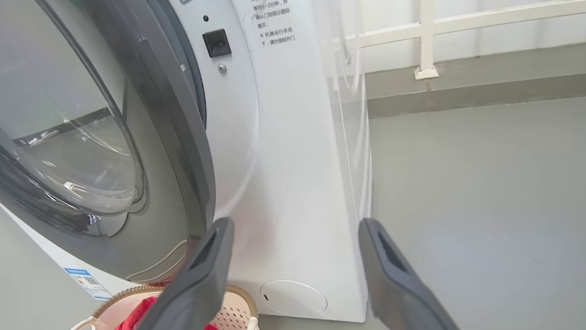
Q1. Checking: how far is the white washing machine at (292, 171) from the white railing at (516, 10), in centimetres?
A1. 99.1cm or so.

Q2. Does the white railing at (516, 10) appear closer to the camera than the surface at (42, 199) in this picture?
A2. Nope.

Q3. Checking: how far is the surface at (409, 223) from my camera right now, in centimetres?
A3. Maybe 64.4cm.

Q4. Need depth of the white washing machine at (292, 171) from the camera. [centimetres]
A4. Depth: 32.2cm.

Q5. I want the one farther from the camera, the surface at (14, 286) or the surface at (12, 323).
A5. The surface at (14, 286) is further.

Q6. Is the gap between the camera and the surface at (471, 254) smaller than 30cm?
A6. Nope.

Q7. The surface at (500, 134) or the surface at (565, 23), which one's closer?
A7. The closer one is the surface at (500, 134).

